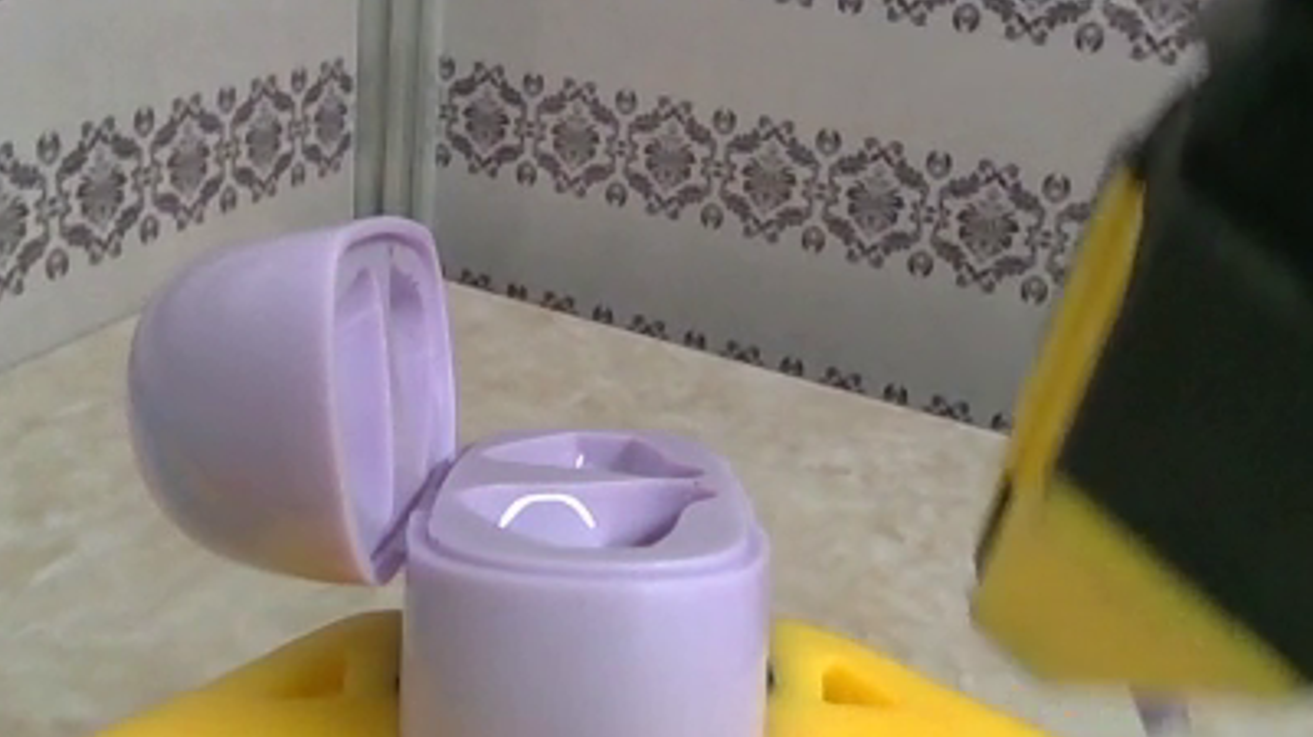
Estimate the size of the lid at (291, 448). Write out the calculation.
Real size ≈ 2.1 cm
Edges: (291, 237), (291, 574)
Size in pixels = 574 - 237 = 337 px
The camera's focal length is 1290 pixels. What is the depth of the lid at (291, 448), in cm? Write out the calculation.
Distance = focal length * real size / size in pixels = 1290 * 2.1 / 337 = 8.0 cm
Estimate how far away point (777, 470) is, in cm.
55.5
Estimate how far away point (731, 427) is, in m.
0.59
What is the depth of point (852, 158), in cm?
68.9
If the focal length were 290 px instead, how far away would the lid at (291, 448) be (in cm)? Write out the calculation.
Distance = focal length * real size / size in pixels = 290 * 2.1 / 337 = 1.8 cm
